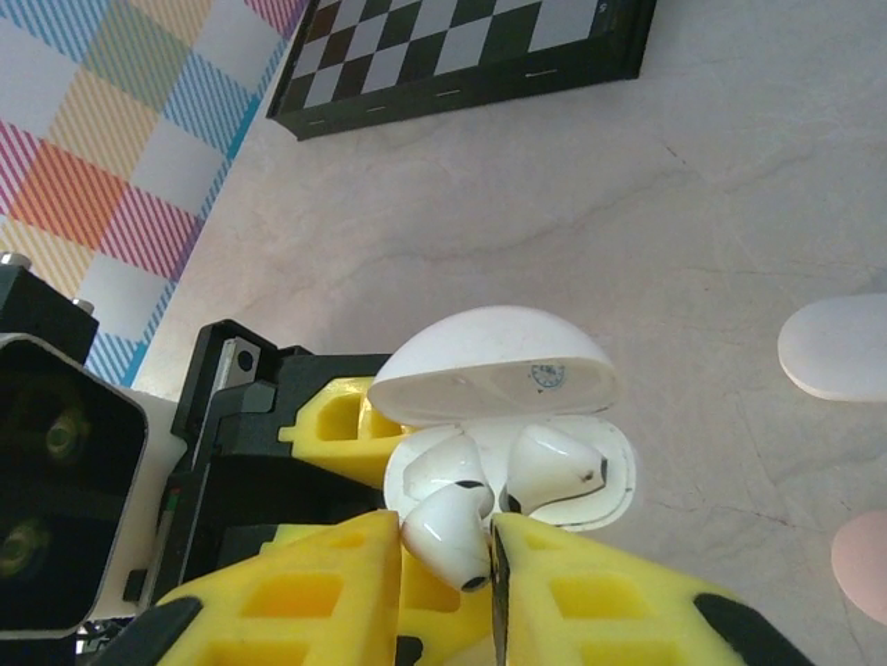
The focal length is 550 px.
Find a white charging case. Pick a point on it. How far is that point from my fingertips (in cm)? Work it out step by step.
Where the fingertips would meet: pixel (445, 540), depth ≈ 9.3 cm
White charging case: pixel (485, 373), depth ≈ 9.5 cm
Ahead = object depth - fingertip depth = 9.5 - 9.3 = 0.2 cm
Right of the fingertips ≈ 0.7 cm
Down from the fingertips ≈ -2.8 cm
Total distance = √(ahead² + right² + down²) = √(0.2² + 0.7² + (-2.8)²) = 2.9 cm
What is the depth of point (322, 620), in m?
0.059
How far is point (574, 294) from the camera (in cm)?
32.0
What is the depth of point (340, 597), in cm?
6.3
